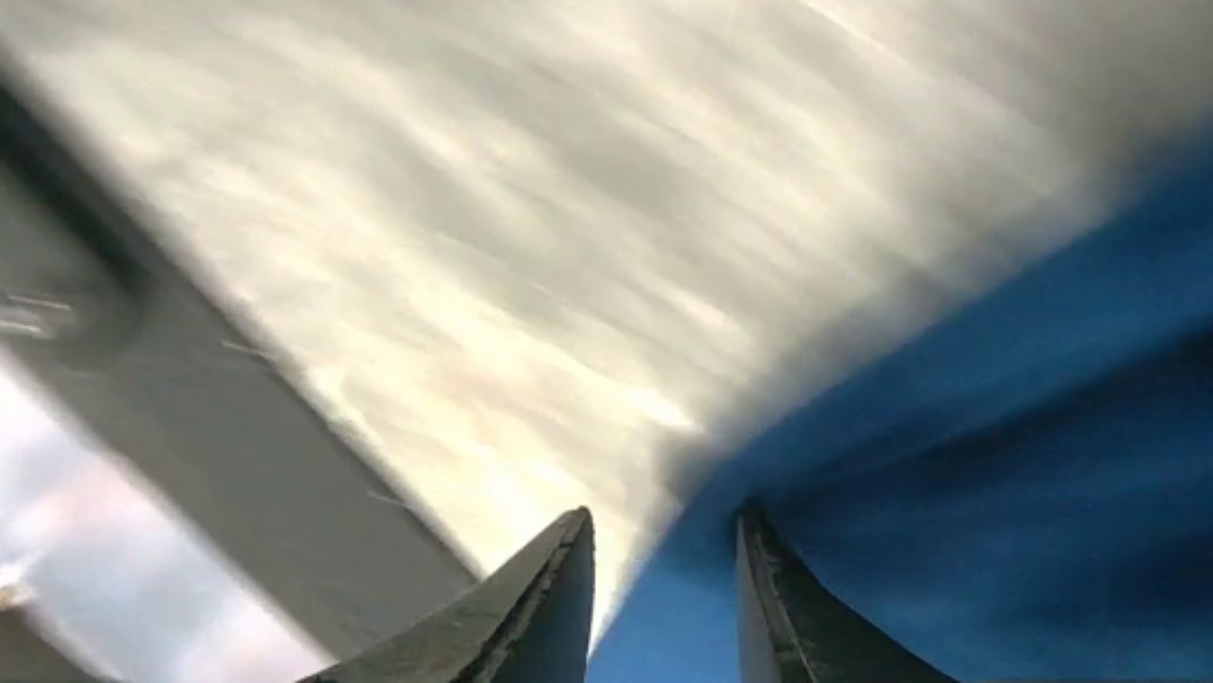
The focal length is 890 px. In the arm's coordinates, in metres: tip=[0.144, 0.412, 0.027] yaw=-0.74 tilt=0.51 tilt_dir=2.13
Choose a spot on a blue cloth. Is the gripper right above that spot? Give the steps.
Blue cloth: at (1122, 470)
Where the gripper would land: (694, 487)
Offset right in the image ≈ 0.062 m
Offset up in the image ≈ 0.035 m
Image right, in the arm's axes = (cos(yaw), sin(yaw)) = (cos(-0.74), sin(-0.74)) = (0.738, -0.674)
Image up, in the arm's axes = (-sin(yaw), cos(yaw)) = (0.674, 0.738)
Move = offset right * image right + offset up * image up = 0.062 * (0.738, -0.674) + 0.035 * (0.674, 0.738) = (0.069, -0.016) m
Goal = tip + move = (0.144, 0.412) + (0.069, -0.016) = (0.213, 0.396) m
Length of the move = sqrt(0.069^2 + (-0.016)^2) = 0.071 m
Lined up (within 0.02 m)? 0.071 >= 0.02, so no
